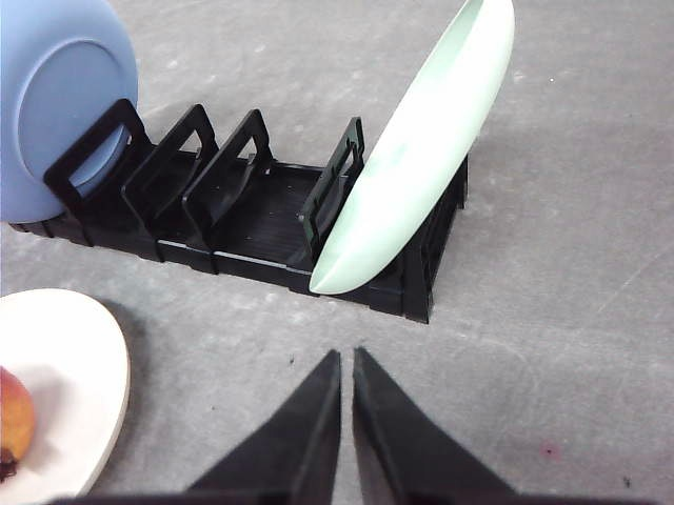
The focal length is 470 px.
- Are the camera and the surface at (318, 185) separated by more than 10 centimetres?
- Yes
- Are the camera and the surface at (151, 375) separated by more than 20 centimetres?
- Yes
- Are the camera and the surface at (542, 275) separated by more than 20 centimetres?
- Yes
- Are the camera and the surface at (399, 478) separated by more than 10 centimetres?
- No
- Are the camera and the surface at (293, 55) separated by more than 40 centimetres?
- Yes
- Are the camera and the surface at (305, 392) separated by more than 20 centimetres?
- No
